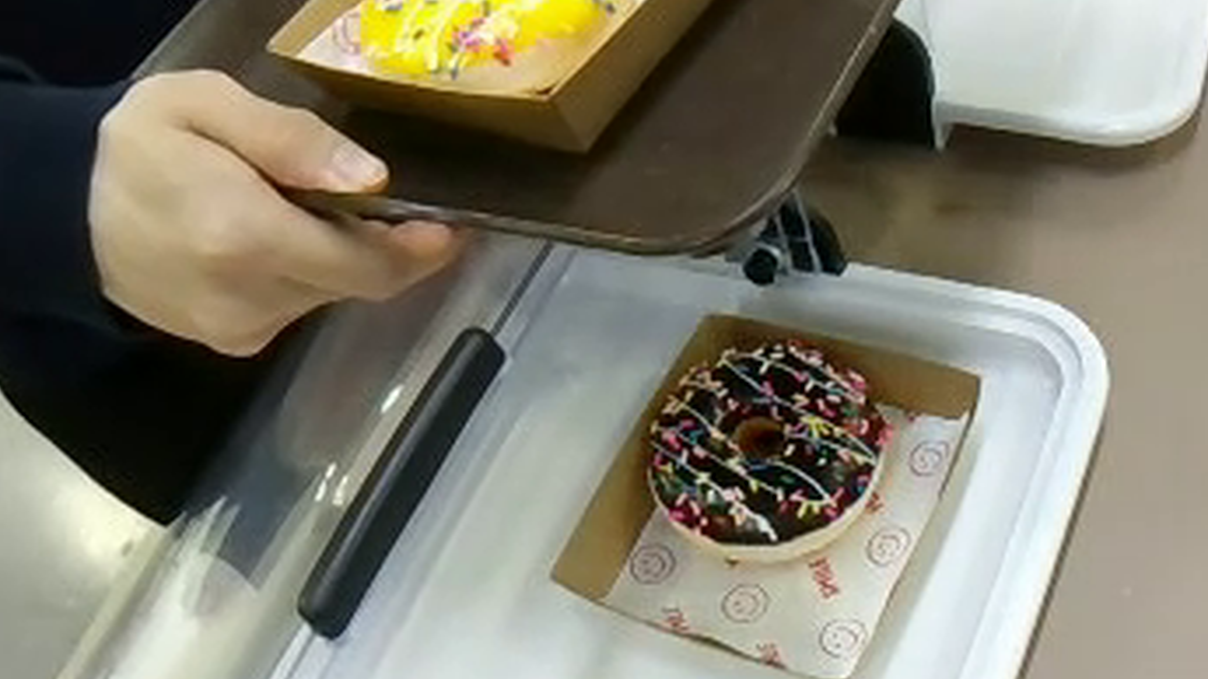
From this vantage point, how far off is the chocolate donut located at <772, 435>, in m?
The depth is 0.496 m.
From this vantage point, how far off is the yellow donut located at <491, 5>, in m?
The depth is 0.370 m.
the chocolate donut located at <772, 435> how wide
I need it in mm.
About 94 mm, judging by the image.
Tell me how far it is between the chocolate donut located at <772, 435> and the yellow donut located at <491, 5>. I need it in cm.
They're about 20.2 cm apart.
